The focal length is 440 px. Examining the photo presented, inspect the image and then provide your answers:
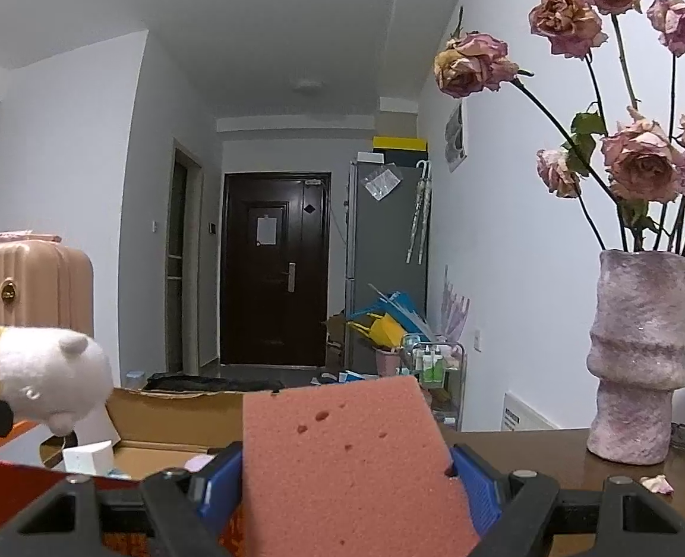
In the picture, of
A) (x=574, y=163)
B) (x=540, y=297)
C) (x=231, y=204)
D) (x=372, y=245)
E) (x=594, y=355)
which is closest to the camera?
(x=574, y=163)

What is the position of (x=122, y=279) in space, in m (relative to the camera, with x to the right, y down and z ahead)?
(-1.409, -0.033, 2.596)

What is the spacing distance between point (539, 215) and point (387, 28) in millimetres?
2181

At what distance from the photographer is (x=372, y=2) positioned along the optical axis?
241.1cm

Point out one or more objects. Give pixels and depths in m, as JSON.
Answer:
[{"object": "reddish sponge", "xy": [349, 471], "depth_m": 0.120}]

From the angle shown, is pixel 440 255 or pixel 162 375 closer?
pixel 162 375

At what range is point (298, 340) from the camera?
4.781 metres

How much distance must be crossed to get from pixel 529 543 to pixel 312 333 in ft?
15.632

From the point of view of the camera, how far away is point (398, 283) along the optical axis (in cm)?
302.1

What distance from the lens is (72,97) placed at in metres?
2.542

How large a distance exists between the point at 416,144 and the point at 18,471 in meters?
3.210

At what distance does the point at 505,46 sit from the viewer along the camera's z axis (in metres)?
0.313

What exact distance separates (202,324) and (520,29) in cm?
377.5

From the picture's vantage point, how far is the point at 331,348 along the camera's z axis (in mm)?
4568

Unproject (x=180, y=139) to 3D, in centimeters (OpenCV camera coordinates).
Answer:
(-136.8, -122.3, 348.4)

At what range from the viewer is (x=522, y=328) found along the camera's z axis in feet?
4.386

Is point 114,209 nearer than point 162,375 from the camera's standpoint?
No

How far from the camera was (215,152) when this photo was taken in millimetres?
4574
